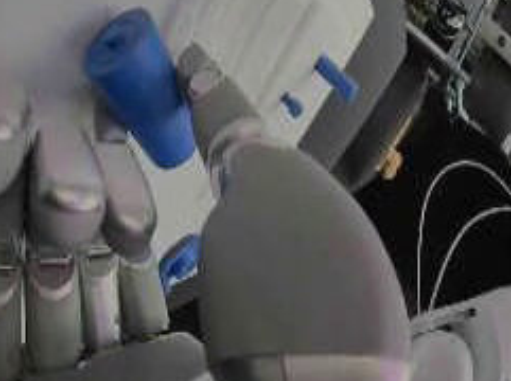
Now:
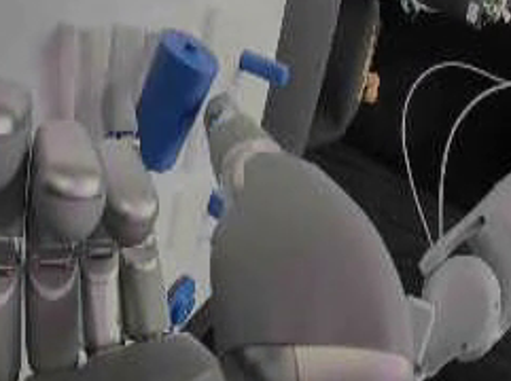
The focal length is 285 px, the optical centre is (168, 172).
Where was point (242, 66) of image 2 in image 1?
[317, 67]
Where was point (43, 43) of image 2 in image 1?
out of view
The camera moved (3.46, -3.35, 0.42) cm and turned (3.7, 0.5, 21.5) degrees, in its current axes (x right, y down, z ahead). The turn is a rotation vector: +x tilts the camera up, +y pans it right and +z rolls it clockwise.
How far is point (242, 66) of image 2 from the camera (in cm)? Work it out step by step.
Same point in image 1: (317, 67)
Lens distortion: too large to triangulate
Estimated depth ≈ 23.5 cm
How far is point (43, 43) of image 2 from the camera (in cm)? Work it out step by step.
Same point in image 1: out of view, so can't triangulate
Estimated depth ≈ 11.3 cm
